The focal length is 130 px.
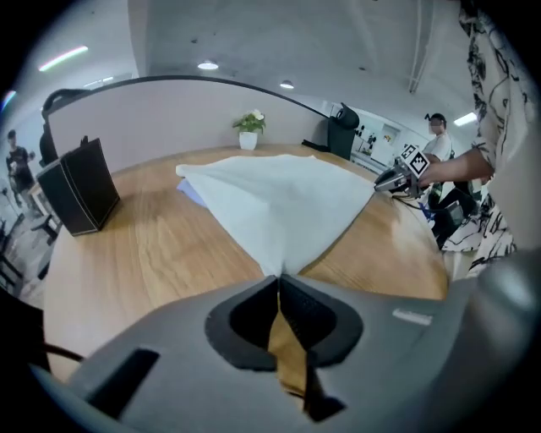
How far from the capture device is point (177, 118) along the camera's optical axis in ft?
0.924

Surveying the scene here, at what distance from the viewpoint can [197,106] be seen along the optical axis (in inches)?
11.73

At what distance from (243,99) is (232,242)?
534mm

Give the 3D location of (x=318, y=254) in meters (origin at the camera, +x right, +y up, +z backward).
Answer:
(0.053, -0.050, -0.148)

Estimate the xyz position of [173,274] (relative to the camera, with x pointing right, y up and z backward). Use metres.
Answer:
(-0.102, -0.062, -0.102)

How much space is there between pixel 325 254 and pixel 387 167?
194.6 cm

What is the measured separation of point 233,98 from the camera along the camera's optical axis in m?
0.358

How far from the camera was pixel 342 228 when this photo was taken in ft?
0.615

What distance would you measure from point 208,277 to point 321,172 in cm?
36.0

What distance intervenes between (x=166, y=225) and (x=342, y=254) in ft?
0.788

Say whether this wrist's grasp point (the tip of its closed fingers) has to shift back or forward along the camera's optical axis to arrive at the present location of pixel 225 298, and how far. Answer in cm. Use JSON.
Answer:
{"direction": "back", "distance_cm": 4.3}

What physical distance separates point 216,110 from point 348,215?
20.26 inches

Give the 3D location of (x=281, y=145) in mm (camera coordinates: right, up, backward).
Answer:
(34, 375, -647)

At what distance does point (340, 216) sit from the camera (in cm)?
20.4

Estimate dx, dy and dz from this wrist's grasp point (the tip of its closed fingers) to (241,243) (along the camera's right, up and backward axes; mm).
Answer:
(-47, 18, -34)

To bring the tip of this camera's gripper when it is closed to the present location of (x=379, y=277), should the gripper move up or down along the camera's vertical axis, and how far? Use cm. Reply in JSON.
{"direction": "down", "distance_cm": 3.3}

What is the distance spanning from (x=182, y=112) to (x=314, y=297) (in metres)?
0.521

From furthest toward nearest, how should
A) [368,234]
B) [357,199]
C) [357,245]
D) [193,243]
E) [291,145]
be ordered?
[291,145], [357,199], [368,234], [357,245], [193,243]

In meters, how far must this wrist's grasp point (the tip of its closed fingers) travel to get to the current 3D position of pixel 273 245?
0.038

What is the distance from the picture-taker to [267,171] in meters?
0.281

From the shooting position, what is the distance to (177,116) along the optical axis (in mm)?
277

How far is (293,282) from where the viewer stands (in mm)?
87

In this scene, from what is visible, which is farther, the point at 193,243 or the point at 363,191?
the point at 363,191

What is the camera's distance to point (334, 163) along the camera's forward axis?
557 millimetres

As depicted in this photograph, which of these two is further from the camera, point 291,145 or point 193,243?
point 291,145

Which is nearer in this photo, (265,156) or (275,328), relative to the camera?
(275,328)

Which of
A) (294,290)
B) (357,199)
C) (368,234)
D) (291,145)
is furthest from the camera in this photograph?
(291,145)
